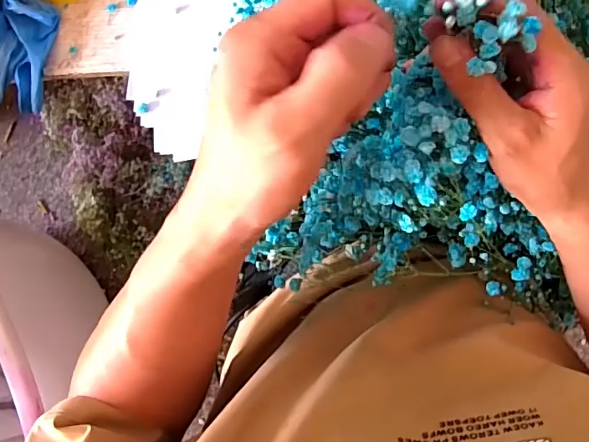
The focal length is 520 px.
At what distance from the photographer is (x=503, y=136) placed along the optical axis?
233mm

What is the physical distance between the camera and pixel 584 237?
0.265m

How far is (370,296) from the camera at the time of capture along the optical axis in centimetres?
34.4

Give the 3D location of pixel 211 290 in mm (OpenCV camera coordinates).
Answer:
(-43, 36, 260)

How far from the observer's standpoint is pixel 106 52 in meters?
0.487

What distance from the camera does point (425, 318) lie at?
32.1 centimetres

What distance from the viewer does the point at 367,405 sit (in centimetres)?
25.6

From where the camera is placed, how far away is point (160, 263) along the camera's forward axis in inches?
9.84

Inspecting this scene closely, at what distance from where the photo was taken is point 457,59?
23.7 cm

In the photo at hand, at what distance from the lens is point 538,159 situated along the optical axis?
23.3 cm

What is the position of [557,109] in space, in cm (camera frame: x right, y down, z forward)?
(12.7, -5.5, 22.3)

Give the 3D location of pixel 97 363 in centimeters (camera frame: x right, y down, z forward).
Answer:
(-12.6, 8.8, 30.0)
